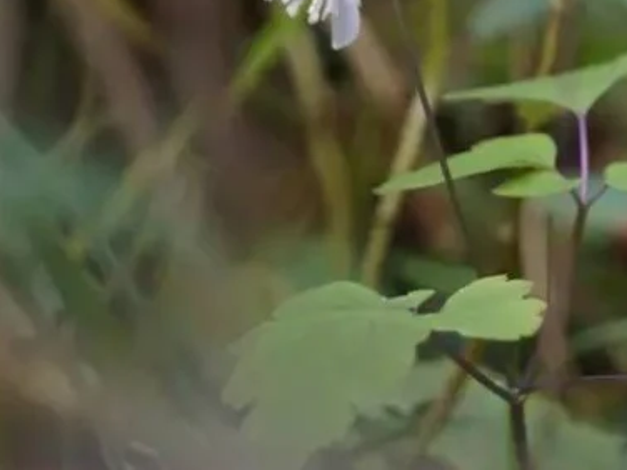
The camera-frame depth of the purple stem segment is 25 cm.
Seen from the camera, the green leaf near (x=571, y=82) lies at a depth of 25 cm.
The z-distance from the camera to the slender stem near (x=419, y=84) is 25 cm.
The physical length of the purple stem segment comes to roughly 1 cm.
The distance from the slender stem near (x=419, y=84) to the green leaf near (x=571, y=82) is 2 cm.
